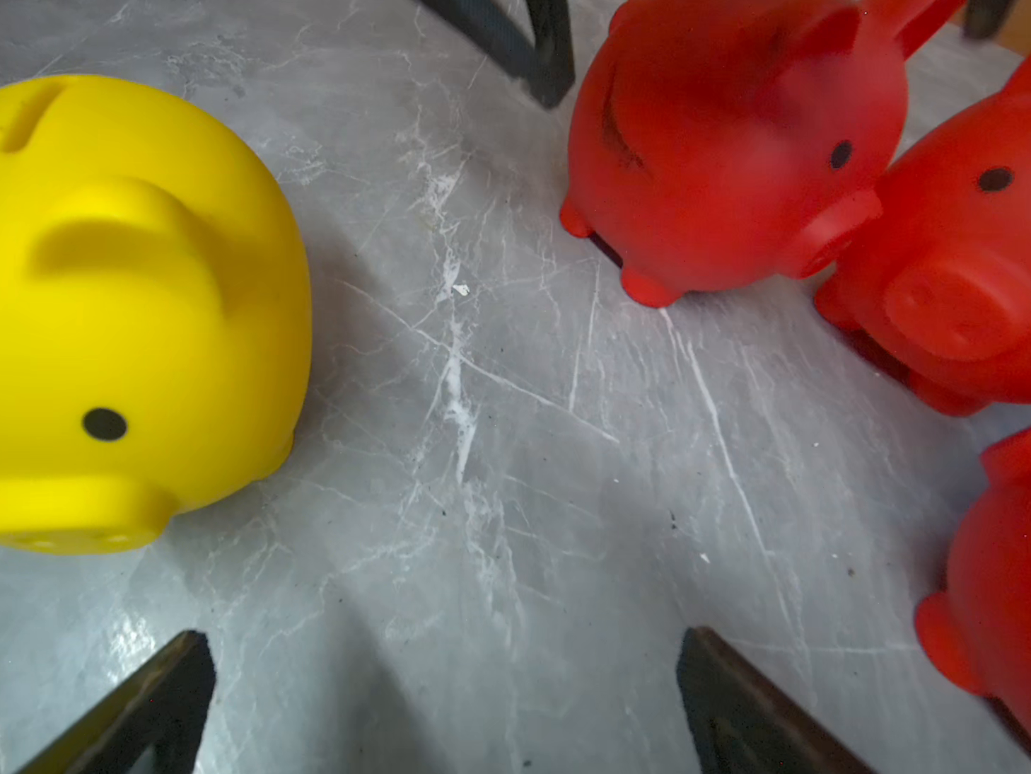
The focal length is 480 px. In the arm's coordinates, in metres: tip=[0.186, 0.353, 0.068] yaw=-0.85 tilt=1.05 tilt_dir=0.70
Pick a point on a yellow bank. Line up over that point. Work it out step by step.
Yellow bank: at (76, 301)
Where the gripper would land: (439, 678)
Offset right in the image ≈ -0.073 m
Offset up in the image ≈ 0.051 m
Image right, in the arm's axes = (cos(yaw), sin(yaw)) = (cos(-0.85), sin(-0.85)) = (0.660, -0.751)
Image up, in the arm's axes = (-sin(yaw), cos(yaw)) = (0.751, 0.660)
Move = offset right * image right + offset up * image up = -0.073 * (0.660, -0.751) + 0.051 * (0.751, 0.660) = (-0.010, 0.088) m
Target = tip + move = (0.186, 0.353) + (-0.010, 0.088) = (0.176, 0.441) m
Distance to move = sqrt((-0.010)^2 + 0.088^2) = 0.089 m
Lined up already (within 0.02 m)? 0.089 >= 0.02, so no
